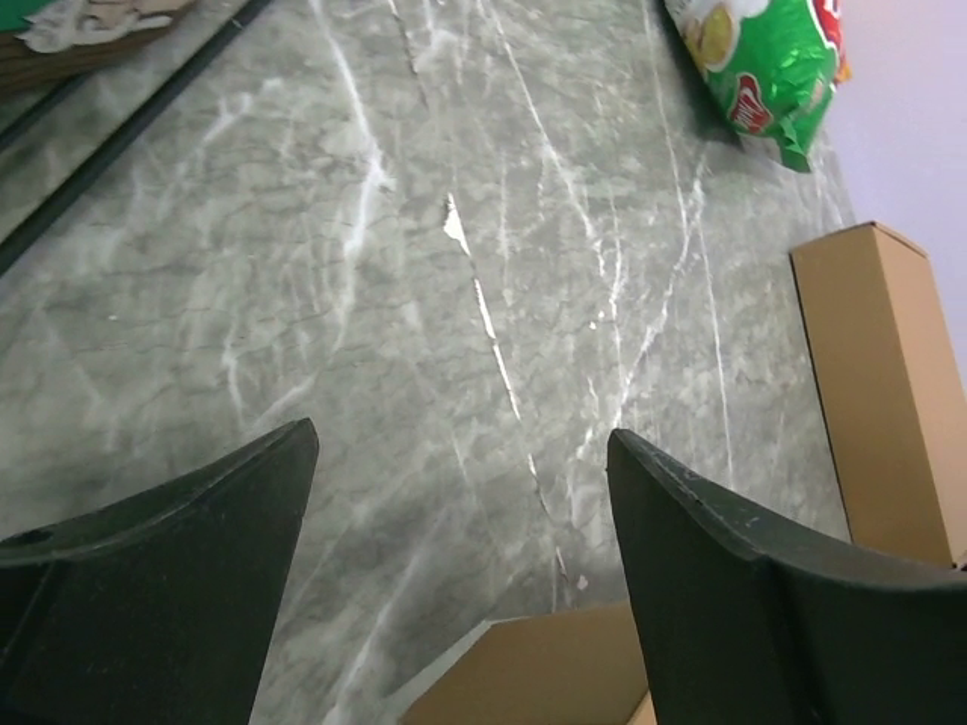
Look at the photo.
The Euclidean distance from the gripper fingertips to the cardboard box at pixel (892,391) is 0.423 m.
